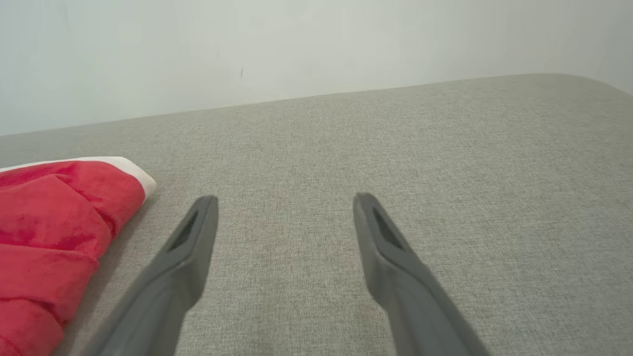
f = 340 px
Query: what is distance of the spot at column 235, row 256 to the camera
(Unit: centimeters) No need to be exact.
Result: About 21 cm
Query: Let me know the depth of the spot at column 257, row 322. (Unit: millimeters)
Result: About 173 mm
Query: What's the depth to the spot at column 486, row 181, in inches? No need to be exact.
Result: About 10 in
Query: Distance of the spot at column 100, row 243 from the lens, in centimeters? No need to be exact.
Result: About 20 cm
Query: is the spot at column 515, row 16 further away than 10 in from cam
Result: Yes
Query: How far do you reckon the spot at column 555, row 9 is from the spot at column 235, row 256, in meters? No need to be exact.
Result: About 0.62 m
